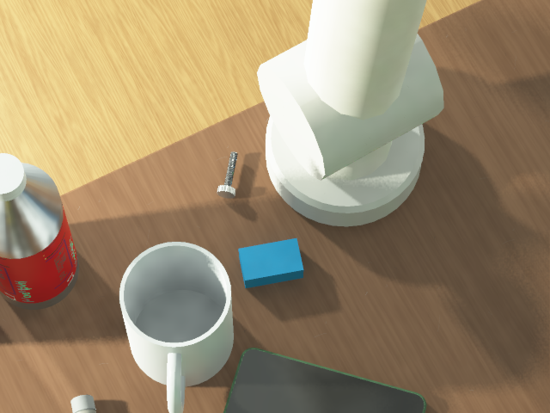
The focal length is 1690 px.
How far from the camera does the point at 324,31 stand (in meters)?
1.092

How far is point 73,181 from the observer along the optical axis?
199.7 cm

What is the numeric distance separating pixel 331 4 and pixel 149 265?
275 millimetres

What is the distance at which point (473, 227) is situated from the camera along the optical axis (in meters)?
1.320

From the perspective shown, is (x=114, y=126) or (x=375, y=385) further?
(x=114, y=126)

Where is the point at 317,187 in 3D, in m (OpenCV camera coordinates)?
(0.033, -0.015, 1.294)

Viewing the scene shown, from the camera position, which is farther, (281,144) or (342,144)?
(281,144)

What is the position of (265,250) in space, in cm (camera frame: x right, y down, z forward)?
(-0.7, 3.4, 129.2)

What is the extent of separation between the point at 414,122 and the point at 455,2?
2.947 feet

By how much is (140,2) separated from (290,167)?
841 millimetres

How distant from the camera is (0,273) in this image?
4.032ft

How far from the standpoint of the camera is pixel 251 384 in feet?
4.137

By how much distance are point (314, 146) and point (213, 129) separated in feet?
0.565

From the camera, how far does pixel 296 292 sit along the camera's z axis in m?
1.298

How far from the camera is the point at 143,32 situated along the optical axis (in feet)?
6.807

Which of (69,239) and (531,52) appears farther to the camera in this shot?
(531,52)

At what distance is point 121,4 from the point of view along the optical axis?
209.0 centimetres

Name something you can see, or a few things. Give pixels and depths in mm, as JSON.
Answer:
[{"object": "block", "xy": [271, 262], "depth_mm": 1289}]
